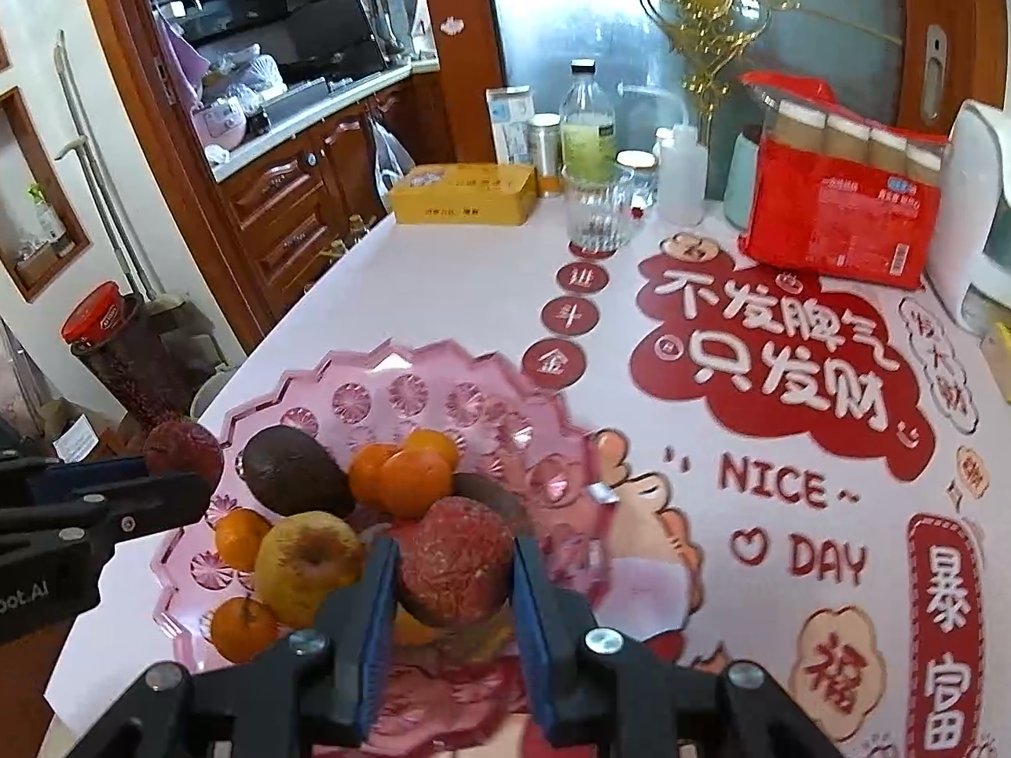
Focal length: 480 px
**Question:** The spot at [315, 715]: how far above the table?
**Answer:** Its height is 0.213 m.

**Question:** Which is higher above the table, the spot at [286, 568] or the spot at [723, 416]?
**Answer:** The spot at [286, 568] is higher.

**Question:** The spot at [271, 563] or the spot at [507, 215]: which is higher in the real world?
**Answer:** The spot at [271, 563] is higher.

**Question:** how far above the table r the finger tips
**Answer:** The drop is 0.169 m.

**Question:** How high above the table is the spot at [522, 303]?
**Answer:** It's 0.000 m up.

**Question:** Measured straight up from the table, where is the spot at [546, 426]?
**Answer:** It's 0.061 m up.

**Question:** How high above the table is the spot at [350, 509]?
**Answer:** Its height is 0.023 m.

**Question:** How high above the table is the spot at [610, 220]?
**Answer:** Its height is 0.036 m.

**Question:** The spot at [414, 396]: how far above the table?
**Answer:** It's 0.044 m up.

